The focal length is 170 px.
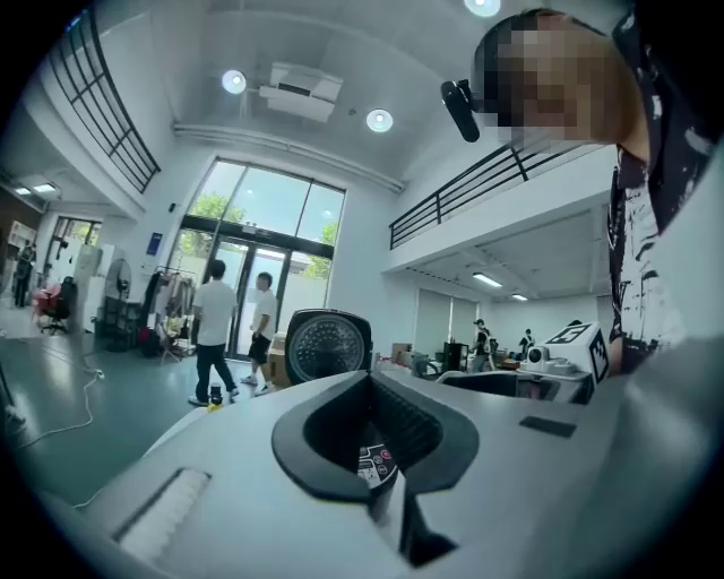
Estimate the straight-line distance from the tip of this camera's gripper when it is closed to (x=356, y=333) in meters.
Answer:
0.44

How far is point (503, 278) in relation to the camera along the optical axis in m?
3.51

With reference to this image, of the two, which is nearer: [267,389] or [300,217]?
[267,389]

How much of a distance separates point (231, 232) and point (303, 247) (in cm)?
159.5

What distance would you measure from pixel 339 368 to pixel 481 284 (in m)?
5.25

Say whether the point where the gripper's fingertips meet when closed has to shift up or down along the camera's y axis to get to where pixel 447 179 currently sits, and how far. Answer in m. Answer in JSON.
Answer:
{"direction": "up", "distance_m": 2.114}

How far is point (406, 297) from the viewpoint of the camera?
4250 mm

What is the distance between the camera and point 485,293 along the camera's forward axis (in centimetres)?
540.8

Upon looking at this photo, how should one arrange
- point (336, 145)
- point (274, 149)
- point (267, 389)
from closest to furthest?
point (267, 389), point (274, 149), point (336, 145)

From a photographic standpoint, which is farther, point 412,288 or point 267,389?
point 412,288

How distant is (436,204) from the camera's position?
290.1 centimetres

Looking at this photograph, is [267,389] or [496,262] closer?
[267,389]

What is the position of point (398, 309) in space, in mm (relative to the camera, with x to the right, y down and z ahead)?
(860, 546, 4116)

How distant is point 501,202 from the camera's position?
5.258ft

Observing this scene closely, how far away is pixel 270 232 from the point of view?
331.1 centimetres

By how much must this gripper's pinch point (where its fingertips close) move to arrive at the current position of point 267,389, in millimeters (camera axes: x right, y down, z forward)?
(-1389, 1426, 1947)

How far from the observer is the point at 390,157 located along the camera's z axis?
4.11 m

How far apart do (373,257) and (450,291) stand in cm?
275.9

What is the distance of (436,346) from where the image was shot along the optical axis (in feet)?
14.94

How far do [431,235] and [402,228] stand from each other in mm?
1317

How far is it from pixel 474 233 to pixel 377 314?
259.0 cm

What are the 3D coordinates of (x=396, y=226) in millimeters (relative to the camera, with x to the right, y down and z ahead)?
(819, -1507, 4090)

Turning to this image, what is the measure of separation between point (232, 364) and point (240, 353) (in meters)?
0.33

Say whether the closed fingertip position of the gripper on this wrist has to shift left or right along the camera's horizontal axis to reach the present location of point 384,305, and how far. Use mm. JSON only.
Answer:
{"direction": "right", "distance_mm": 470}

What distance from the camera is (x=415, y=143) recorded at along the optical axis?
11.513 ft

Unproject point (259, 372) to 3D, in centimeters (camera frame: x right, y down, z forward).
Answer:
(-182.0, 150.3, 254.6)

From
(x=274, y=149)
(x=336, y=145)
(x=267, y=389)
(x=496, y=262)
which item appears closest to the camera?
(x=267, y=389)
